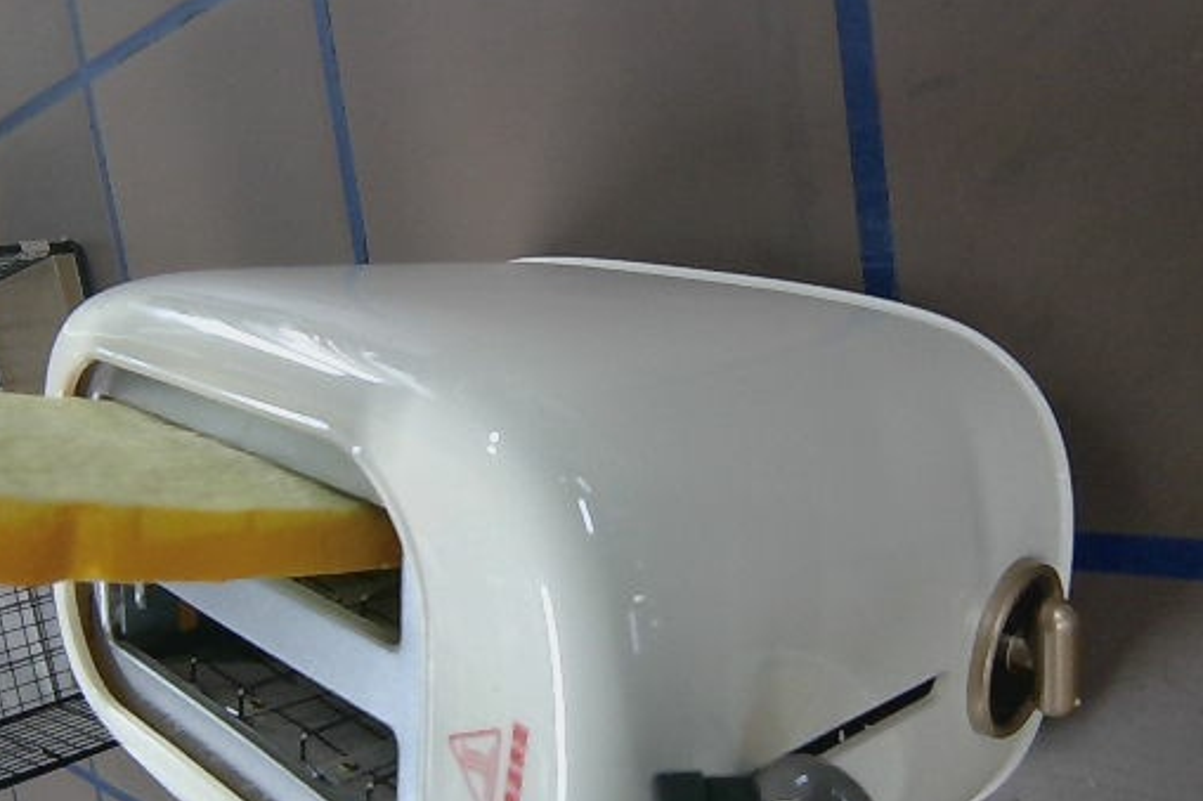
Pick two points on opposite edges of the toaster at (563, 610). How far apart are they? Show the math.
Actual size ≈ 25.1 cm
Edges: (62, 630), (1063, 591)
Apparent size = √((1063 − 62)² + (630 − 591)²) = 1002 px
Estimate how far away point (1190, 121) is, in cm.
23.7
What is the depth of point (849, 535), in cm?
19.1
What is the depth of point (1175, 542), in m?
0.256
